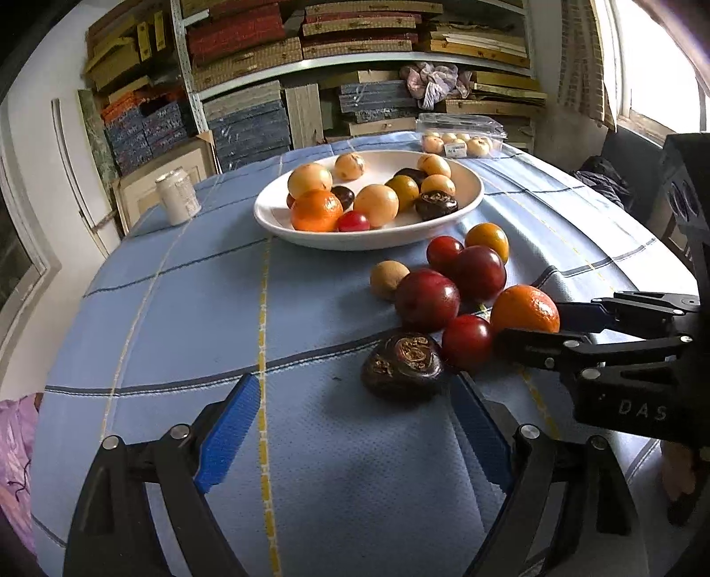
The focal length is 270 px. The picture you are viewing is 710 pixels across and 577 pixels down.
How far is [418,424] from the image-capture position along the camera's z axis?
0.131 metres

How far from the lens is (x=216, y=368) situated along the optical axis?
170mm

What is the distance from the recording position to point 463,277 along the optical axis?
17.1cm

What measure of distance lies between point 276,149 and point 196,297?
1.240 meters

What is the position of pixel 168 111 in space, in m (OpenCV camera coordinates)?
(-0.967, -0.979, 0.887)

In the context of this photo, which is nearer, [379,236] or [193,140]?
[379,236]

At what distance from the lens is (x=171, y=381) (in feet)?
0.539

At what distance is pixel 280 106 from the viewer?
3.380 ft

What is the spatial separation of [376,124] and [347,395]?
137.1 cm

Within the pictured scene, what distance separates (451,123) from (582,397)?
0.541 m

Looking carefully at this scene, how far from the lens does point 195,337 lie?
0.193 metres

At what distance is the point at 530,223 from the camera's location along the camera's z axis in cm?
25.2

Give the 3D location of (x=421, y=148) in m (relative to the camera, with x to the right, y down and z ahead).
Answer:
(0.131, -0.311, 0.478)

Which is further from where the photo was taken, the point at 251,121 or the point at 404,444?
the point at 251,121

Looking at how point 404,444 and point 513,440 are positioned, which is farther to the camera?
point 404,444

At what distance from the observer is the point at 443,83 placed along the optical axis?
38.15 inches

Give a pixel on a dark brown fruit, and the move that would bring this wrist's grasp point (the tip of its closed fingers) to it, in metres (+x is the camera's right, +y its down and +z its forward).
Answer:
[403,367], offset (0.023, -0.002, 0.002)
